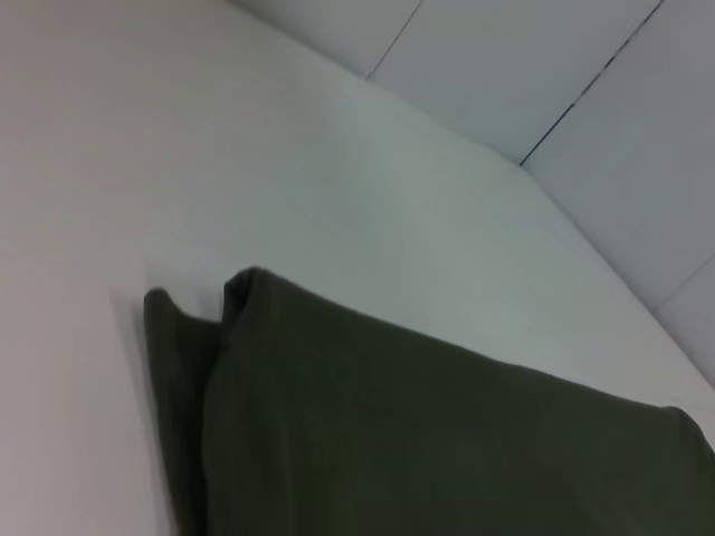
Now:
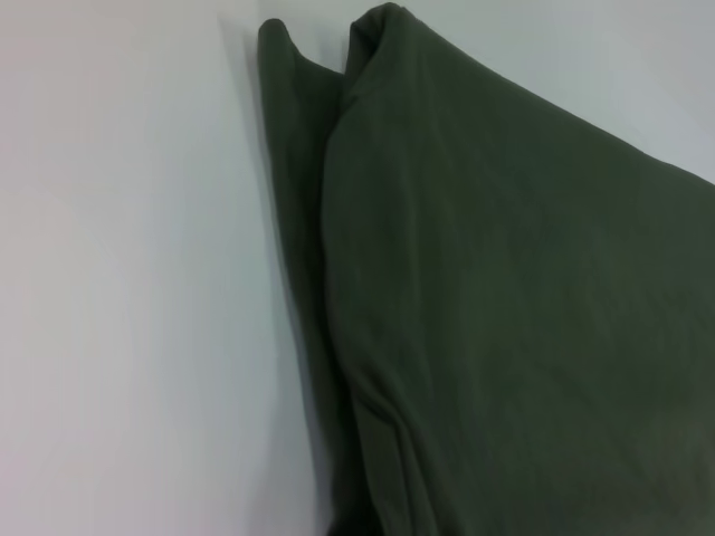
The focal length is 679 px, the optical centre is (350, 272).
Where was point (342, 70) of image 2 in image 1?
[220, 319]
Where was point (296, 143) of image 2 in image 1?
[179, 387]
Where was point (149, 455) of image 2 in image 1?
out of view
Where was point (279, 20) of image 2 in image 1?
[162, 289]
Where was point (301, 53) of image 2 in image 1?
[182, 310]
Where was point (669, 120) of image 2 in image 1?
[517, 325]
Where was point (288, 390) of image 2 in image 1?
out of view
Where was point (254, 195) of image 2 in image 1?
[141, 439]
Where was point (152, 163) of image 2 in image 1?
[46, 422]
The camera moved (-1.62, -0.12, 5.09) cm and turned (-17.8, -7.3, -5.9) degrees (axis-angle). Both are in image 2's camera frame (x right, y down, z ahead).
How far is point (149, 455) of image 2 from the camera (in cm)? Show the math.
In image 1: out of view, so can't triangulate
Depth by eye ≈ 19.3 cm
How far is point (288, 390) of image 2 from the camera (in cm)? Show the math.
In image 1: out of view, so can't triangulate
Depth by eye ≈ 22.8 cm
